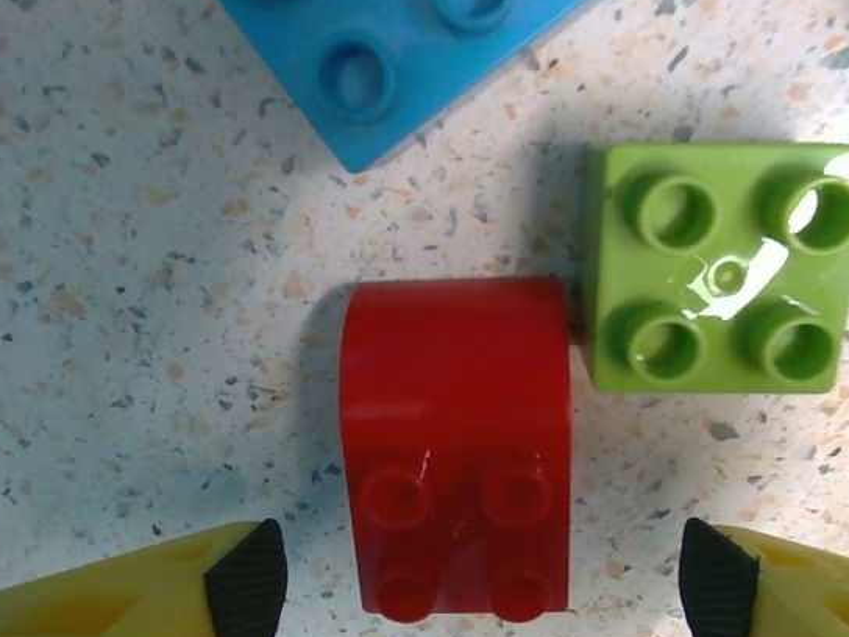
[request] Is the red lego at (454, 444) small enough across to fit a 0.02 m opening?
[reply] No
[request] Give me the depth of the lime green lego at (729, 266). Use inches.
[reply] It's 3 in away.
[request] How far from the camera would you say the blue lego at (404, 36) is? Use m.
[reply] 0.07 m.
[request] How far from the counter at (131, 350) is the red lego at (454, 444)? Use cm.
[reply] Best guess: 6 cm.
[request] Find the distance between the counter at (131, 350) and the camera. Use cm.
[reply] The counter at (131, 350) sits about 10 cm away.
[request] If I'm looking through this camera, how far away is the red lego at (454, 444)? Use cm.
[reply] Looks like 8 cm.
